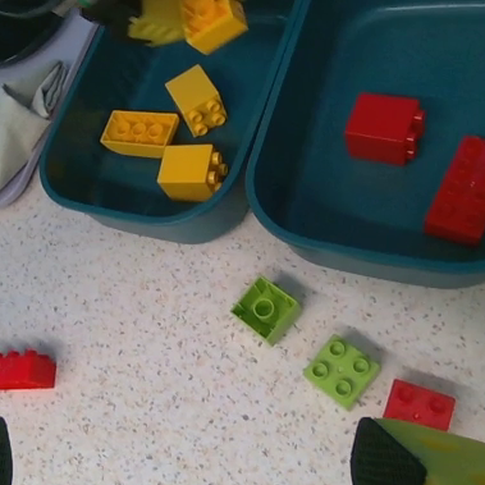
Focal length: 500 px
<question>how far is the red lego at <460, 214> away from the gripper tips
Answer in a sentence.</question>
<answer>Distance from the claw tips to the red lego at <460, 214> is estimated at 0.270 metres.</answer>
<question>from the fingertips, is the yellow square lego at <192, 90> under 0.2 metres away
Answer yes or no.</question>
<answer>No.</answer>
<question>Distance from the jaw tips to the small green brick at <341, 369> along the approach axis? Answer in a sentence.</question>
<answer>Moving straight along its axis, the tool tip reaches the level of the small green brick at <341, 369> after 0.164 metres.</answer>
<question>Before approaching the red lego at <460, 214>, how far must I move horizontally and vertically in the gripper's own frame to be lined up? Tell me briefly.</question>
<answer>Shift 0.168 metres right and 0.035 metres down.</answer>
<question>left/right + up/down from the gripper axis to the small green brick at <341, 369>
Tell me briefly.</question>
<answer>You'd move 0.095 metres right and 0.113 metres down.</answer>
